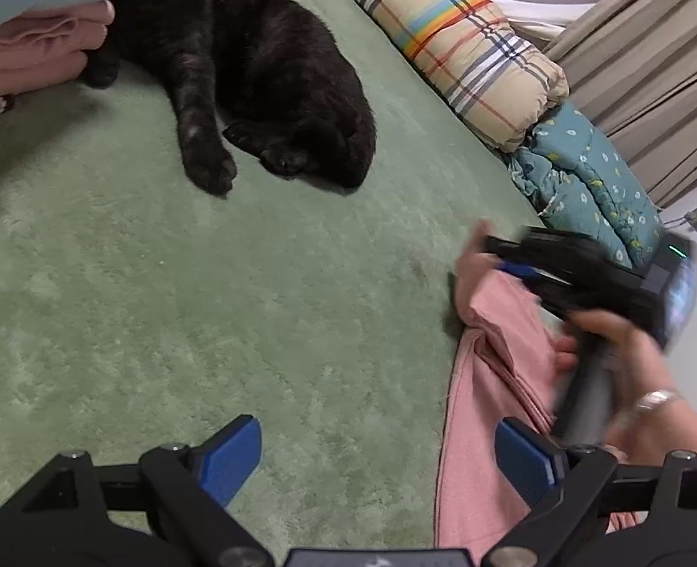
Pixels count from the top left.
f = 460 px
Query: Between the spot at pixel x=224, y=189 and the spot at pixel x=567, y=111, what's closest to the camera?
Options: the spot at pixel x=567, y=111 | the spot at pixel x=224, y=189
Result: the spot at pixel x=224, y=189
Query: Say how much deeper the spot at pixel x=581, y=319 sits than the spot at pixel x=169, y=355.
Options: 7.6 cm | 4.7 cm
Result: 7.6 cm
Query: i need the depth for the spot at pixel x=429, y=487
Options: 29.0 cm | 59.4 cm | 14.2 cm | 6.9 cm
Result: 29.0 cm
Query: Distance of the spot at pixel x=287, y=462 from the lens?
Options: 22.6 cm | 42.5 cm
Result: 22.6 cm
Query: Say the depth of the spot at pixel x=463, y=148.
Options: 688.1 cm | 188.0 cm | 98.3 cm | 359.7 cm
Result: 98.3 cm
